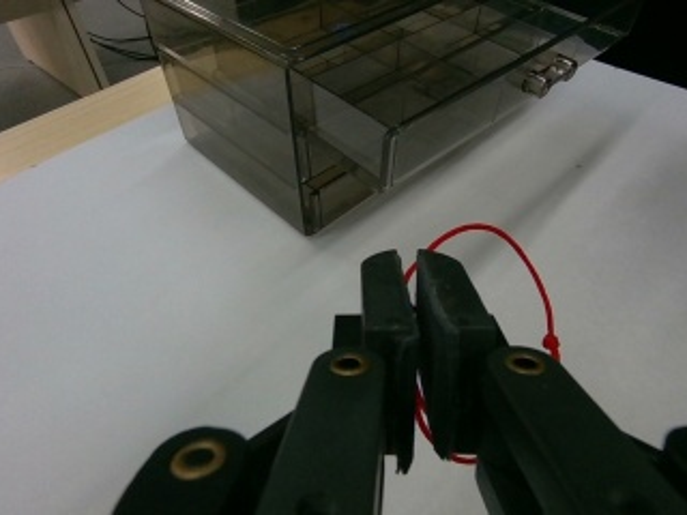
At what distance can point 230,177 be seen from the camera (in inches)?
12.27

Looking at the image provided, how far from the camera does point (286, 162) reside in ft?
0.79

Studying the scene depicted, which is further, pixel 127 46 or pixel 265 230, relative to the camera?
pixel 127 46

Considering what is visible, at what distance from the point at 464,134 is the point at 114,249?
205 millimetres

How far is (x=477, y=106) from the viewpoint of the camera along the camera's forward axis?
0.21 metres

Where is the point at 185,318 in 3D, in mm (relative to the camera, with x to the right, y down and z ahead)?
(-80, 31, 243)

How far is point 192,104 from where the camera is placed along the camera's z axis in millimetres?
293

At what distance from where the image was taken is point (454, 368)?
7.6cm

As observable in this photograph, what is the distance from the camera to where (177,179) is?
1.037 ft

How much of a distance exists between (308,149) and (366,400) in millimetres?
184

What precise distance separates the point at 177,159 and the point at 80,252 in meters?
0.09

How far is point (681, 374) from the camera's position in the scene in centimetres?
21.5

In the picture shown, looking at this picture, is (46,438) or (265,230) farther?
(265,230)

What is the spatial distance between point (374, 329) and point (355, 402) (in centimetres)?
1.7

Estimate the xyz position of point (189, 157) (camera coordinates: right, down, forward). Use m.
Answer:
(-0.106, -0.070, 0.331)

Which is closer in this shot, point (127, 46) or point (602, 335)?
point (602, 335)

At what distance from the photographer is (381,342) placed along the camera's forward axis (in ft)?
0.25
